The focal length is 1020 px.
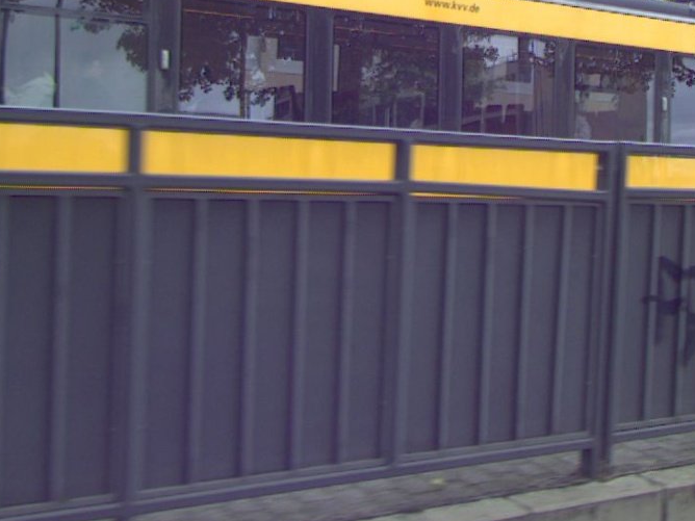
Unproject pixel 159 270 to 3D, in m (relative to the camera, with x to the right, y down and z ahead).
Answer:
(-0.42, 0.02, 2.31)

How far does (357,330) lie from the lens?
2586 mm

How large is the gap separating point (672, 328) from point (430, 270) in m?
0.97

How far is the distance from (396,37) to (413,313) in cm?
1194

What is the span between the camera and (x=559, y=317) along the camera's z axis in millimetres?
2924

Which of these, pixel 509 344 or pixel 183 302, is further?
pixel 509 344

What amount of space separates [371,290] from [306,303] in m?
0.20

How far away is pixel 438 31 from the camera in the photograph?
11982 mm

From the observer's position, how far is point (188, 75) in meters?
10.7

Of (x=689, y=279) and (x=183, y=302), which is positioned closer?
(x=183, y=302)

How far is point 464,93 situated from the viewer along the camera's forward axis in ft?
40.5

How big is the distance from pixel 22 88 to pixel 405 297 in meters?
7.94

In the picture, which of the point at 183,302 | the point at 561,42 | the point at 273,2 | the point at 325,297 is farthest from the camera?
the point at 561,42

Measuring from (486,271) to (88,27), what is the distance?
9.67 meters

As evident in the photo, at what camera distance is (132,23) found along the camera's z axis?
11.7m

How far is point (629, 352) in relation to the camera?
306cm

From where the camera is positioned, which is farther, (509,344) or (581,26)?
(581,26)

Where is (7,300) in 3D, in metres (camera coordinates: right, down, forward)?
(-0.70, 0.08, 2.15)

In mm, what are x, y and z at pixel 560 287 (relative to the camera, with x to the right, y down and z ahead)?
(611, 74, 2931)

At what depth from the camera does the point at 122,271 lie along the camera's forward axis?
89.0 inches

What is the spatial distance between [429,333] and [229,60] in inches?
396

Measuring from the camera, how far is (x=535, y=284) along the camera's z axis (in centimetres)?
285

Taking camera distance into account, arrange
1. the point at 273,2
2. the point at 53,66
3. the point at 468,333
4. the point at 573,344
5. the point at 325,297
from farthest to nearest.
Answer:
the point at 273,2
the point at 53,66
the point at 573,344
the point at 468,333
the point at 325,297
